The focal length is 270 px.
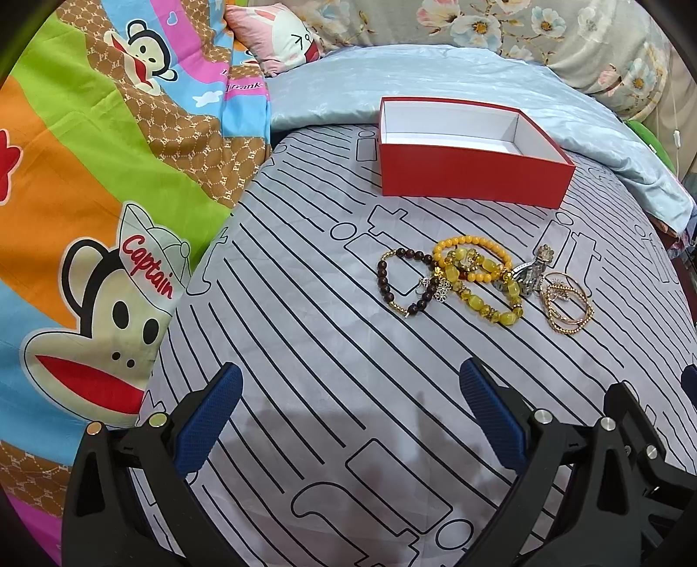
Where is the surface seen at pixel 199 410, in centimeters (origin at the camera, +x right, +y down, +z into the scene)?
(-5.0, 4.3, 7.3)

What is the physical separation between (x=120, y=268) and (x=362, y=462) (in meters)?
0.266

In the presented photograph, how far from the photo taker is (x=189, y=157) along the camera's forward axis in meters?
0.339

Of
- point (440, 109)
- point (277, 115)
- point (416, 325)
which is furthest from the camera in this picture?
point (277, 115)

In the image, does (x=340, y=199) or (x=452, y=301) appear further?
(x=340, y=199)

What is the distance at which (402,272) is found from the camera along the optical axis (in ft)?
0.750

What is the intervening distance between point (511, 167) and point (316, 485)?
1.076 ft

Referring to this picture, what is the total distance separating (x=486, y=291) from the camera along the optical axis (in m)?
0.208

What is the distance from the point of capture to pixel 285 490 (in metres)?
0.139

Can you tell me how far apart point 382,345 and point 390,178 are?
17.4 centimetres

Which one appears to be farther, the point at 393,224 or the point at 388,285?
the point at 393,224

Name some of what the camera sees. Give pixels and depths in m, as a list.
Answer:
- striped grey bed (305, 331): 0.207 m
- open red box (470, 178): 0.248 m

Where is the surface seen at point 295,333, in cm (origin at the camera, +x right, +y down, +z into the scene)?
(-4.2, 4.0, 20.8)

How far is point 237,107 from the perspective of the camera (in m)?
0.413

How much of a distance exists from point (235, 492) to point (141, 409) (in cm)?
12.5

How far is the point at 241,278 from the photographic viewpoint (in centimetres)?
24.3

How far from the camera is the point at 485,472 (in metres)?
0.128

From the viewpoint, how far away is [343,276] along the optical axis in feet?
0.762
